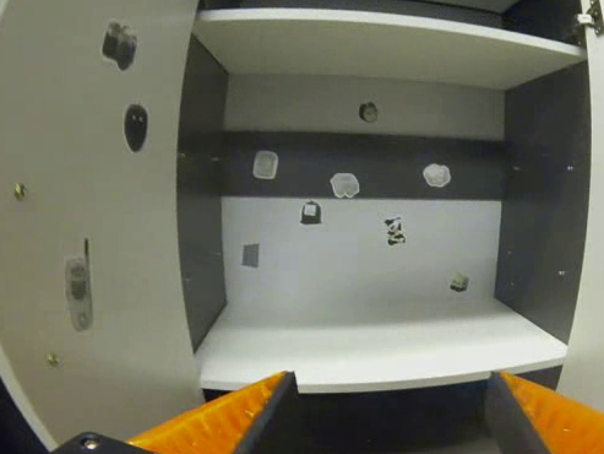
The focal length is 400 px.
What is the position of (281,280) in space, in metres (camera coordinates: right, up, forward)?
(-0.037, -0.101, 0.652)

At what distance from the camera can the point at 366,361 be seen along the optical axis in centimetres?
44.3

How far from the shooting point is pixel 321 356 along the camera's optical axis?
46.4cm

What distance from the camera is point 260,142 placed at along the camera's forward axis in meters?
0.621

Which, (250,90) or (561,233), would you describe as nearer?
(561,233)

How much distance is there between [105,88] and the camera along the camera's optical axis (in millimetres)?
221

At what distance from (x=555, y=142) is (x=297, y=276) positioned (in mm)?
464

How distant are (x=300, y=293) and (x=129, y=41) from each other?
51.6cm

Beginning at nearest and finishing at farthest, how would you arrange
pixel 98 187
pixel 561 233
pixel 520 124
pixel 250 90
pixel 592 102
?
pixel 98 187
pixel 592 102
pixel 561 233
pixel 520 124
pixel 250 90

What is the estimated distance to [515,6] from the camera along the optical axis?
49.9cm

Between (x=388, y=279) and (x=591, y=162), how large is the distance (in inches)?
15.14

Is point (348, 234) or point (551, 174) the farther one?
point (348, 234)

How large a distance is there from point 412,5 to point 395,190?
378 mm

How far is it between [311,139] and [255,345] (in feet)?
1.191

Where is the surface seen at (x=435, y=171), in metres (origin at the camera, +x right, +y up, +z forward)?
(0.217, 0.104, 0.608)

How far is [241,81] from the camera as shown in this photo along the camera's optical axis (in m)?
0.607

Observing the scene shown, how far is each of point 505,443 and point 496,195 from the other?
589mm

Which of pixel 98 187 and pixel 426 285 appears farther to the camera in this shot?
pixel 426 285

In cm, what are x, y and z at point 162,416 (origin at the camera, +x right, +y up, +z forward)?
(-13.0, -18.2, 28.9)

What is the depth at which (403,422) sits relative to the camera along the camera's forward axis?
0.528 meters

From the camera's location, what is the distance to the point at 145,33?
256mm

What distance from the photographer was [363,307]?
2.082ft

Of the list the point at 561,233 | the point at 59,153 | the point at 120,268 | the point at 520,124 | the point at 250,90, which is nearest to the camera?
the point at 59,153
